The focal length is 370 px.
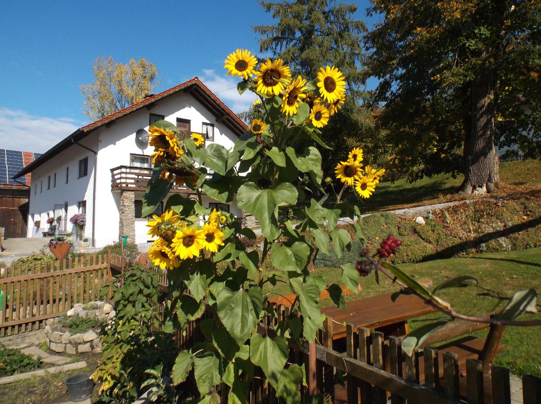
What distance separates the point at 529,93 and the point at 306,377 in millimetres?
13051

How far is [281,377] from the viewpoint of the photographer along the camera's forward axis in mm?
1823

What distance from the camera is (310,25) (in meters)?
23.0

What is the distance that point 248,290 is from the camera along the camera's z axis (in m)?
1.70

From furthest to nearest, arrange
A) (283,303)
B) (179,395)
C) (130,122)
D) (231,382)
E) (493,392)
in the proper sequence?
1. (130,122)
2. (283,303)
3. (179,395)
4. (231,382)
5. (493,392)

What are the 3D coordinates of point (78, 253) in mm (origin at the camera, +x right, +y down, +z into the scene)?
(-7034, 1868, 13633)

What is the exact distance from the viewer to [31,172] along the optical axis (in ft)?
86.2

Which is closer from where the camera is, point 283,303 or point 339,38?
point 283,303

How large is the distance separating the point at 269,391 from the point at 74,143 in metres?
17.4

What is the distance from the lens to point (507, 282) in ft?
19.0

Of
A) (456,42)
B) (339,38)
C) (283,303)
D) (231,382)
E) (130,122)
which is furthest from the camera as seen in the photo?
(339,38)

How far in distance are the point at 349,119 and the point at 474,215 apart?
13075 mm

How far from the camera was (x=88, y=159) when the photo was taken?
701 inches

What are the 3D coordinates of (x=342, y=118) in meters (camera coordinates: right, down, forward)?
(4.13, -4.81, 21.34)

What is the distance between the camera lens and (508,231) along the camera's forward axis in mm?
8531

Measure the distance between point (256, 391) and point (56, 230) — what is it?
21418mm

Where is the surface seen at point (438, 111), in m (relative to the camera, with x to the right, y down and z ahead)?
(6.00, -3.22, 13.27)

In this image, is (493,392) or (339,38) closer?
(493,392)

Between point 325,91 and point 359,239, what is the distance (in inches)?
28.1

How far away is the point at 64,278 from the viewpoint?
6.86 metres

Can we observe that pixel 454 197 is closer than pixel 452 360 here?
No

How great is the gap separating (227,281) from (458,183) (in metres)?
17.7

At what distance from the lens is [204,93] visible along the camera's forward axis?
1895 centimetres
